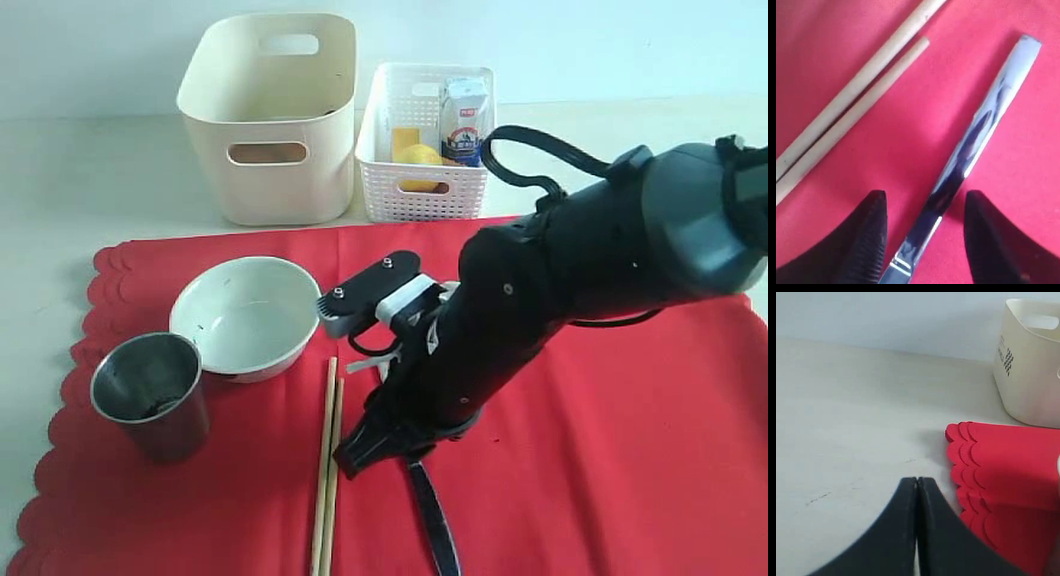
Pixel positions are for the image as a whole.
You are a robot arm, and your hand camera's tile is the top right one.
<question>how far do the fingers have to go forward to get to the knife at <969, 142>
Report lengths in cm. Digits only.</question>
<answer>1.8</answer>
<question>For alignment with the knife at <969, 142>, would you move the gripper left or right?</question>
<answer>right</answer>
